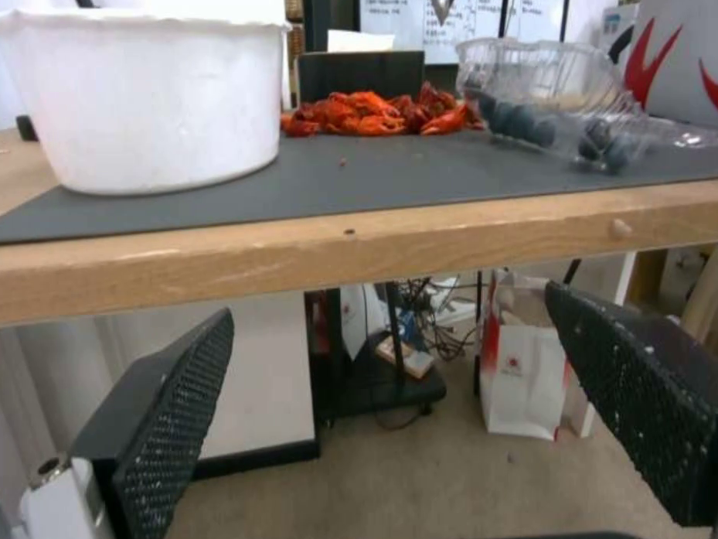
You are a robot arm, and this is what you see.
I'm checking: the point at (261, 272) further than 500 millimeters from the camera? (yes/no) No
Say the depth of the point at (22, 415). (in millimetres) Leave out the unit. 809
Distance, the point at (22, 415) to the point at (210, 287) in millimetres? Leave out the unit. 936
